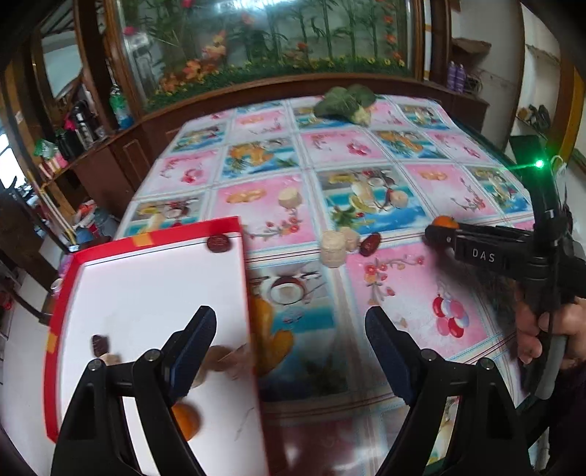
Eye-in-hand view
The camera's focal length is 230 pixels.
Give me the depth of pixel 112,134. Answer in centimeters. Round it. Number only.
95
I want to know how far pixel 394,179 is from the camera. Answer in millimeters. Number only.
289
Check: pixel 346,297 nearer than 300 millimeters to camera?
yes
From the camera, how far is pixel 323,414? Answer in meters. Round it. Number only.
0.13
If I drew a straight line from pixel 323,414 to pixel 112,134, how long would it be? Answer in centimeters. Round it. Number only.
164
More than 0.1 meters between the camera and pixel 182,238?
yes
